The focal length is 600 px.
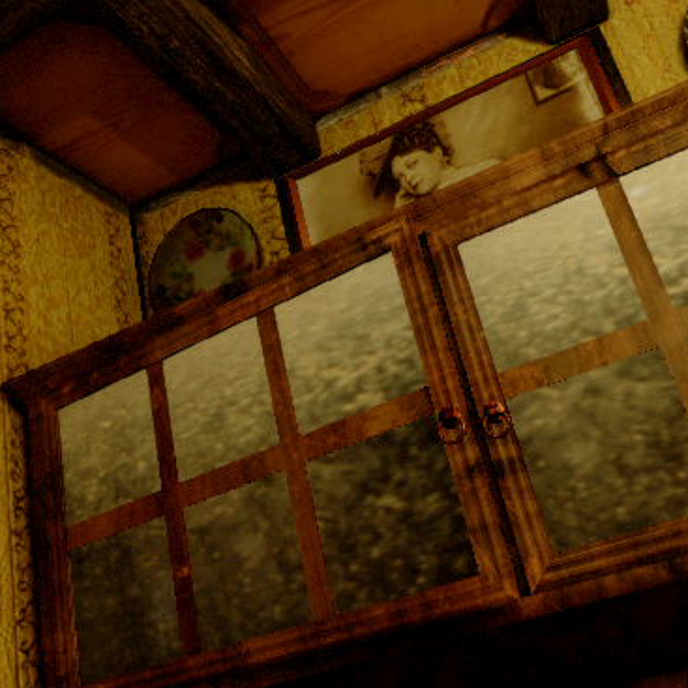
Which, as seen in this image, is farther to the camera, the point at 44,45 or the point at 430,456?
the point at 44,45

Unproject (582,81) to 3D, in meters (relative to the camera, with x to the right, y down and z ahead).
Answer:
(0.60, -0.65, 1.46)

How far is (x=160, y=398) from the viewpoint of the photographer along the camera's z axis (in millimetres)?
1159

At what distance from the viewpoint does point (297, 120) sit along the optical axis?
5.58 ft

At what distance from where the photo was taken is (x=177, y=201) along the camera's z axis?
1.99 metres

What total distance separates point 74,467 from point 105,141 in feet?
3.16

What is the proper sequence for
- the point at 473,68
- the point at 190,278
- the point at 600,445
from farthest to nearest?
the point at 190,278 > the point at 473,68 > the point at 600,445

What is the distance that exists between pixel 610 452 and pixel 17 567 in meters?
1.12

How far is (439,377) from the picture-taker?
87cm

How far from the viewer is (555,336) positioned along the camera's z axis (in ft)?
2.88

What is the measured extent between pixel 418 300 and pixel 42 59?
3.77 feet

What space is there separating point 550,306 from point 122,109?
130 cm

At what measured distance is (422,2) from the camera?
153 cm

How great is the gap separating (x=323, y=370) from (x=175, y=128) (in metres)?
1.09

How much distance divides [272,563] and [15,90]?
1310 millimetres

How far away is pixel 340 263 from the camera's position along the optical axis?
1.02 meters

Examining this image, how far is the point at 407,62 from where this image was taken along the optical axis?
169 centimetres

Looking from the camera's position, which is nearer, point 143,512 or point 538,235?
point 538,235

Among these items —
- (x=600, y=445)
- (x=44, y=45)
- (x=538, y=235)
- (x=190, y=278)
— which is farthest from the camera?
(x=190, y=278)

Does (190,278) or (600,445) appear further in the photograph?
(190,278)

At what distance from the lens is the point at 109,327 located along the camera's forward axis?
173 cm

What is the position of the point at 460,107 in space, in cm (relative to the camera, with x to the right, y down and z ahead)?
(32, -62, 160)

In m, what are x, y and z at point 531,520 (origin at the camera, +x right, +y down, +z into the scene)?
(0.27, 0.25, 0.81)
